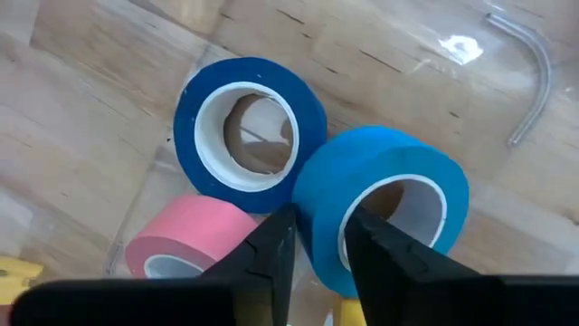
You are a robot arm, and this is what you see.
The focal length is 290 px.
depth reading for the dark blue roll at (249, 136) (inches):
5.6
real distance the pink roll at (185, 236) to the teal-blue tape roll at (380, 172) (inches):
2.8
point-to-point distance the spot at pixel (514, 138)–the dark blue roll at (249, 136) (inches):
4.6
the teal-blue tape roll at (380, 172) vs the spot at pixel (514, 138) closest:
teal-blue tape roll at (380, 172)
